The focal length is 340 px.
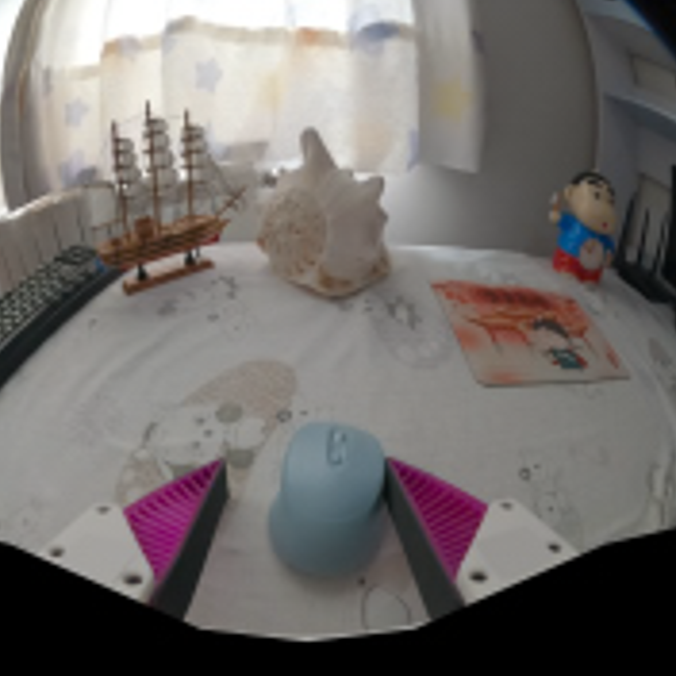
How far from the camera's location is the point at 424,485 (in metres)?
0.13

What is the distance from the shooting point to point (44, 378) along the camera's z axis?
0.750 feet

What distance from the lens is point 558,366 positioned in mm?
310

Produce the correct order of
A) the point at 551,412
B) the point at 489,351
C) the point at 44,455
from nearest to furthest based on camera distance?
the point at 44,455 < the point at 551,412 < the point at 489,351

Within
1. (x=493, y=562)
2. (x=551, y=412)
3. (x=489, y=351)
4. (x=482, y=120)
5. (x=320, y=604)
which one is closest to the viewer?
(x=493, y=562)

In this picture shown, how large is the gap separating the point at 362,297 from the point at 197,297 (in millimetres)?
194

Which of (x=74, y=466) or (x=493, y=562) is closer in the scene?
(x=493, y=562)

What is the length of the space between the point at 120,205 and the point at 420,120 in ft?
2.08

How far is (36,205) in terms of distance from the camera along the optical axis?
0.46 m

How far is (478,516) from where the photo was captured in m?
0.10

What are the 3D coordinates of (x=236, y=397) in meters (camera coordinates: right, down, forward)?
(-0.079, 0.047, 0.252)

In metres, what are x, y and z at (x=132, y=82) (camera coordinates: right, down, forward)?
(-0.392, -0.514, 0.415)

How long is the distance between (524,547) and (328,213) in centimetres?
35.7

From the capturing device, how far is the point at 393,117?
494 millimetres

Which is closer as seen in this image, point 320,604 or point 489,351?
point 320,604

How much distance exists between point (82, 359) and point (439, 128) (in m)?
0.75

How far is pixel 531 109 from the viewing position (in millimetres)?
568

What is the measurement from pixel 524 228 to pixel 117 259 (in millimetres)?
907

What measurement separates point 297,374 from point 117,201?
281 millimetres

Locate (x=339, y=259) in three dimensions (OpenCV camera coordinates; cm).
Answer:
(0.3, -8.9, 37.5)

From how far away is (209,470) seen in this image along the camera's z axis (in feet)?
0.42

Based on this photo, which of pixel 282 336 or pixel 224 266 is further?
pixel 224 266

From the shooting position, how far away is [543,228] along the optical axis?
2.527 ft
